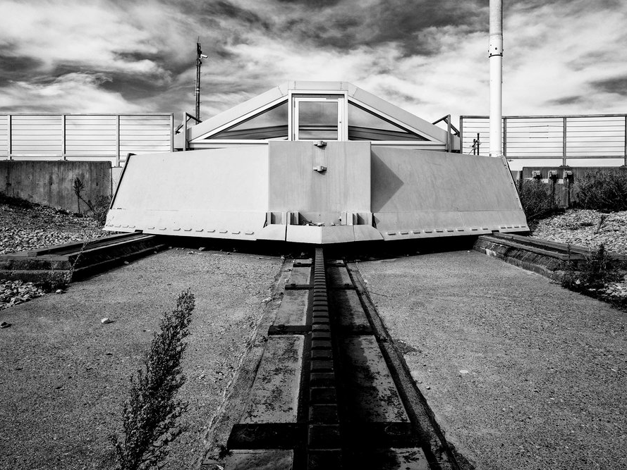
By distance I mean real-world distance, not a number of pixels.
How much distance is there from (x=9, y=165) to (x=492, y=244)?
11588 millimetres

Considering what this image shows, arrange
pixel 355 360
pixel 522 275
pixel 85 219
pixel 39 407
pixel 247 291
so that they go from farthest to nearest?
pixel 85 219 > pixel 522 275 > pixel 247 291 > pixel 355 360 > pixel 39 407

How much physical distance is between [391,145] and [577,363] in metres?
5.76

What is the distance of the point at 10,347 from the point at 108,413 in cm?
107

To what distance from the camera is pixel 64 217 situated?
9686 millimetres

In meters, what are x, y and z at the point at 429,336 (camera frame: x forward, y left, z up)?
(2.41, -0.67, -0.58)

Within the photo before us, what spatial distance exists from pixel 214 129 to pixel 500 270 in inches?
207

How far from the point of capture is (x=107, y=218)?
7.03m

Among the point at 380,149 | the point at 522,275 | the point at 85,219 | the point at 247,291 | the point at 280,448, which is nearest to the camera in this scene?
the point at 280,448

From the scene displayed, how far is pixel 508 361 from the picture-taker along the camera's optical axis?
2.02 meters

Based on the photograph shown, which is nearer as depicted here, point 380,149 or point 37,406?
point 37,406

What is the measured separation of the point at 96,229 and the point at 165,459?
7.84m

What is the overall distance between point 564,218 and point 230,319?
838 cm

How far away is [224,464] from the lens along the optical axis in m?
1.15

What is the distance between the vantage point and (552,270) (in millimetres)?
4181

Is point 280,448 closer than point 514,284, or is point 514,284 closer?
point 280,448

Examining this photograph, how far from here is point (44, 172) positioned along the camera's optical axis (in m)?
10.8

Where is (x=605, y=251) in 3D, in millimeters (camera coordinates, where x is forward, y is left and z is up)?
(4231, -2959, -164)

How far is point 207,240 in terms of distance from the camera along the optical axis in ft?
20.7

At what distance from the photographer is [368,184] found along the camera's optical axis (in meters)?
5.50

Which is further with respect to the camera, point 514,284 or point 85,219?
point 85,219

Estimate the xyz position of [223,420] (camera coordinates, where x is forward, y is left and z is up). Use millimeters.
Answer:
(1408, 300, -620)

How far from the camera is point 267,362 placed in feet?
6.04
